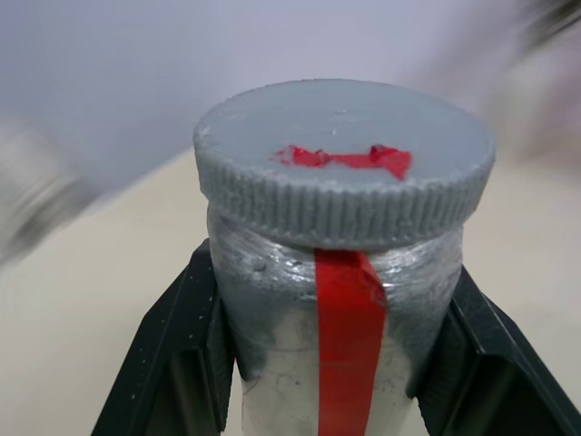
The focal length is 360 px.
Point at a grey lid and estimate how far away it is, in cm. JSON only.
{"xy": [340, 118], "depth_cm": 6.5}
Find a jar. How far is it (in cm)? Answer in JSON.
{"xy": [273, 363], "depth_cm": 6.3}
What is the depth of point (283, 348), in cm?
6.0
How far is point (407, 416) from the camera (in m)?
0.073
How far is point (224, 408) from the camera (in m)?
0.070
